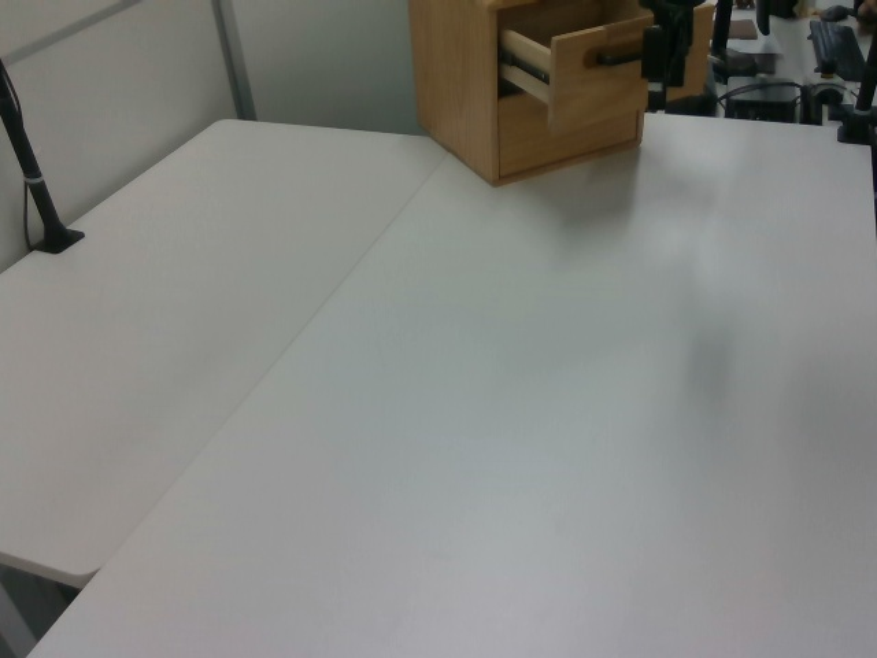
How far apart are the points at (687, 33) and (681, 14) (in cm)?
2.7
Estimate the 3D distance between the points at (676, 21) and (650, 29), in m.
0.056
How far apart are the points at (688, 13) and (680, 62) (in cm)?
6.0
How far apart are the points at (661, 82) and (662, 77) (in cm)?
1.9
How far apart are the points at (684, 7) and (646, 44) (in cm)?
6.1
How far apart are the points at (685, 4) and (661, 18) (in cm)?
3.0
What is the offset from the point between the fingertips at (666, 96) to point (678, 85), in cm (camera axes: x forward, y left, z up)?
2.9, -2.4, 2.2
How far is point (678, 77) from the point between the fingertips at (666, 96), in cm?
4.5
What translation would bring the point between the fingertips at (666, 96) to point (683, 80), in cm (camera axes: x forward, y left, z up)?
2.2, -2.8, 2.8
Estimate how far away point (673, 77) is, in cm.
109.4
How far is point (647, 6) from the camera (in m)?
0.989
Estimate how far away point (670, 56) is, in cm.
99.8
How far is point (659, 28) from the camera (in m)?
0.964
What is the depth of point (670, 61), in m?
1.002
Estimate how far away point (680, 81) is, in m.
1.092
